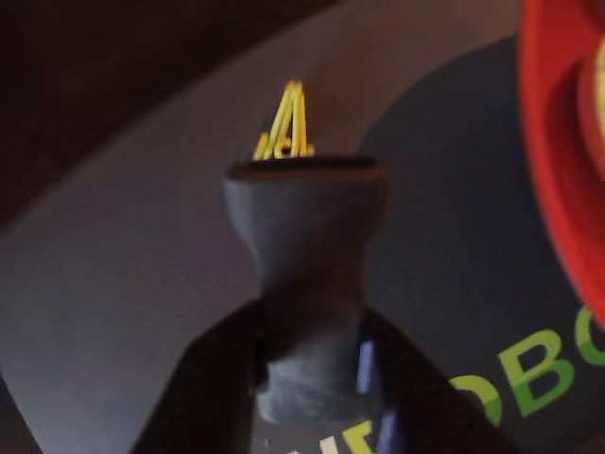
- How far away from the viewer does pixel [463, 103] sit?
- around 6.5 in
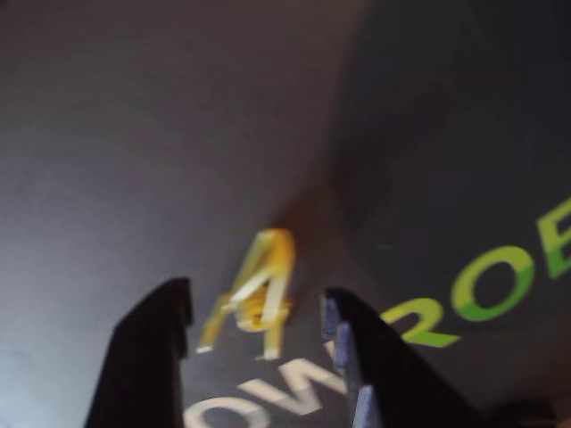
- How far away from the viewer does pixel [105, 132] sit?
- around 5.1 in
